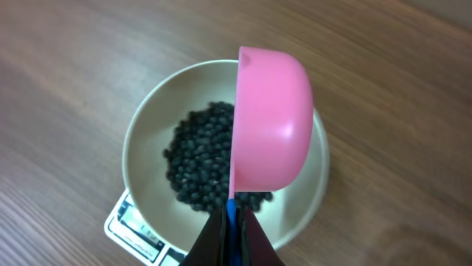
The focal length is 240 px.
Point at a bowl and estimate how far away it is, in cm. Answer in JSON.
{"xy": [202, 84], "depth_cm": 23.5}
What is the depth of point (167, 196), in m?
0.229
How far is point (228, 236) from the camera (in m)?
0.079
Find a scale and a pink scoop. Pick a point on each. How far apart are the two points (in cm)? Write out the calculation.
Scale: at (127, 228), depth ≈ 26.7 cm
Pink scoop: at (273, 125), depth ≈ 8.8 cm
Gap in the image plane ≈ 17.4 cm
Depth gap = 26.7 − 8.8 = 17.9 cm
Straight-line distance = √(gap in the image plane² + depth gap²) = √(17.4² + 17.9²) = 25.0 cm
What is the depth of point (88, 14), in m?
0.358
